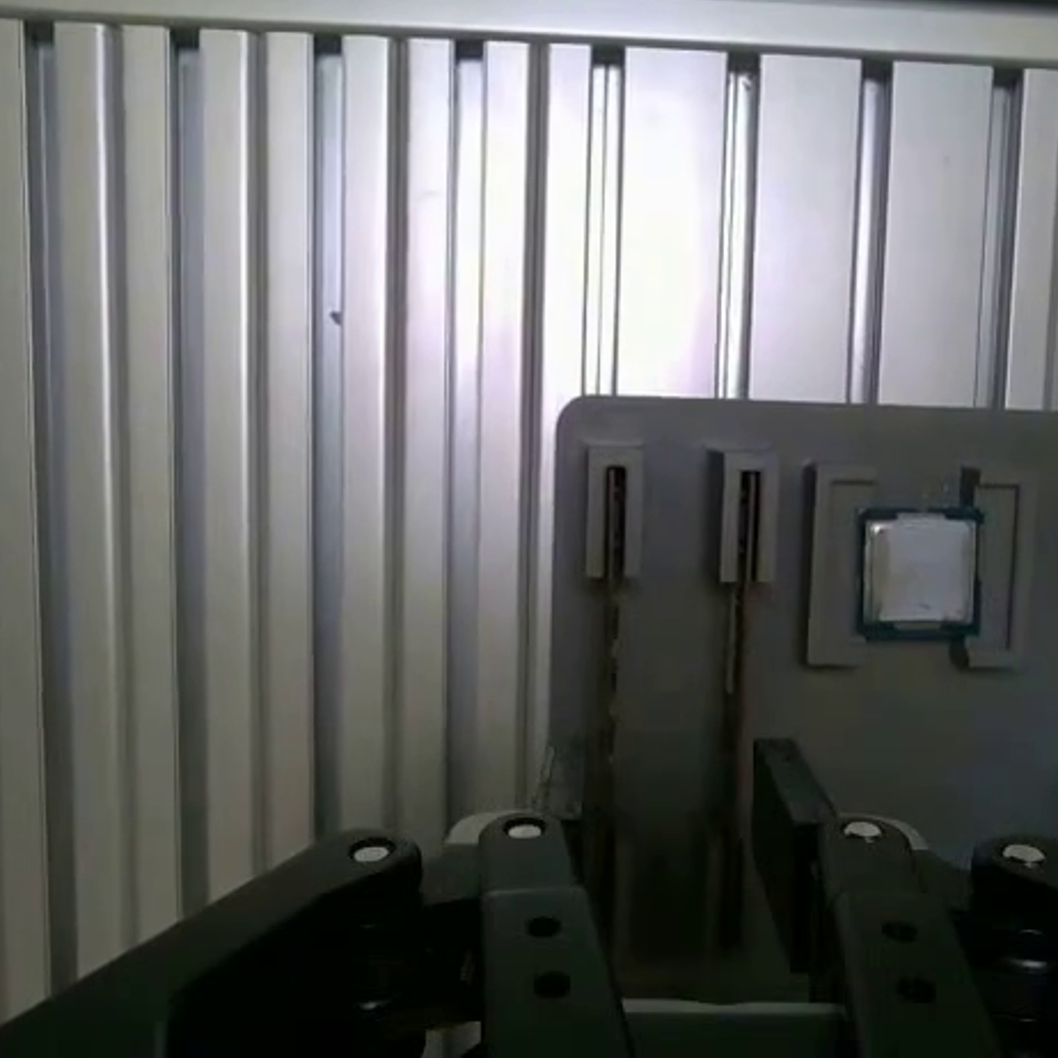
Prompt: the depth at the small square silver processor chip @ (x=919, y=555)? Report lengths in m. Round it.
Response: 0.26 m

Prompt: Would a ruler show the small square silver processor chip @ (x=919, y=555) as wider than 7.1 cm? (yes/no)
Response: no

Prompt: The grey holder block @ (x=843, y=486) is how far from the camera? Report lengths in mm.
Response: 257 mm

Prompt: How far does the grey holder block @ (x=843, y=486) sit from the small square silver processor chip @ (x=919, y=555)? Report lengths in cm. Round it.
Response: 3 cm

